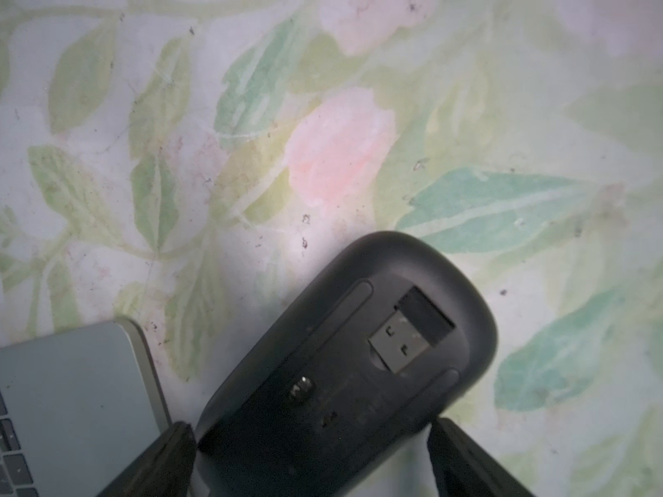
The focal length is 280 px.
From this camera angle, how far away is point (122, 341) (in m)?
0.110

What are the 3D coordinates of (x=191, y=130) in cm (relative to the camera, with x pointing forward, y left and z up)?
(10.4, 5.3, 4.1)

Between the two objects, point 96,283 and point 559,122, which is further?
point 96,283

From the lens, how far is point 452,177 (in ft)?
0.310

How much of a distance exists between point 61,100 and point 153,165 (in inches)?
1.87

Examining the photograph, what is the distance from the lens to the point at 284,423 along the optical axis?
7.9 cm

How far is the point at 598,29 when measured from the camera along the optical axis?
8.7cm

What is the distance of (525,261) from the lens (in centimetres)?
9.4

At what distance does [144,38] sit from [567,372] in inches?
7.21

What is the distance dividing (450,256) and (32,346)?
18.5cm

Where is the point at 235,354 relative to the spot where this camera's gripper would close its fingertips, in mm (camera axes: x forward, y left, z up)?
(18, 33, 15)

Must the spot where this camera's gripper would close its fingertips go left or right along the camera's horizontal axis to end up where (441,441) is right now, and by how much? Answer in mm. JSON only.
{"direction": "right", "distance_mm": 40}

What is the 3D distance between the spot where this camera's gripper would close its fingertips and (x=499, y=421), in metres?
0.065

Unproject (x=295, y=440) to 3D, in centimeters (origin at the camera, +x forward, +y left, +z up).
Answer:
(7.9, 1.1, -5.3)

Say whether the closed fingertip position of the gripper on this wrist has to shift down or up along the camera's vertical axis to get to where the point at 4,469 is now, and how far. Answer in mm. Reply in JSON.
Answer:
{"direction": "down", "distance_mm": 50}

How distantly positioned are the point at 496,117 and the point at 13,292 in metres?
0.212

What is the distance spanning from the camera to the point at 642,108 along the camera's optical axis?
0.087 meters

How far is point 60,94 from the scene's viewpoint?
0.109 m

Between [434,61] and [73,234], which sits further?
[73,234]

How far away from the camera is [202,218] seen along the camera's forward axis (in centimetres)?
10.7

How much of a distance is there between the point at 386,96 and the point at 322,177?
0.103 ft

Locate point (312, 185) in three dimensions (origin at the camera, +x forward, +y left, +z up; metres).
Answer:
(0.100, 0.007, 0.020)

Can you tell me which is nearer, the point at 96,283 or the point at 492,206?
the point at 492,206

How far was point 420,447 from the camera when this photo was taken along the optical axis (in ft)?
0.335
